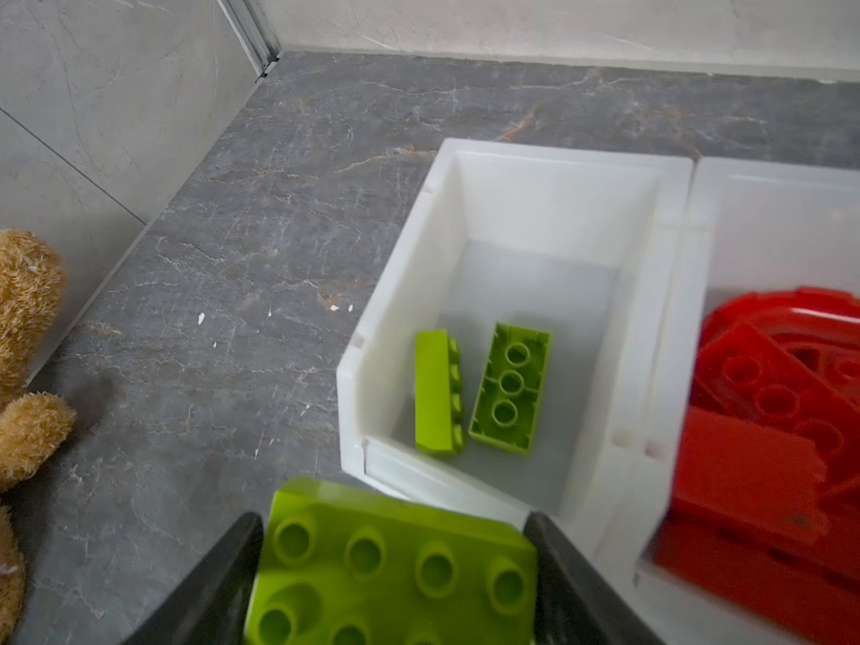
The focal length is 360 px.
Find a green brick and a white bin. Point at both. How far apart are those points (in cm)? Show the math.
Green brick: pixel (389, 563), depth ≈ 7.1 cm
White bin: pixel (384, 335), depth ≈ 18.2 cm
Offset in the image plane ≈ 3.8 cm
Depth offset = 18.2 - 7.1 = 11.1 cm
Straight-line distance = sqrt(offset in the image plane^2 + depth offset^2) = sqrt(3.8^2 + 11.1^2) = 11.7 cm
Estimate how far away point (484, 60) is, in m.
0.37
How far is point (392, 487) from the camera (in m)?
0.18
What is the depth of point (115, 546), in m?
0.26
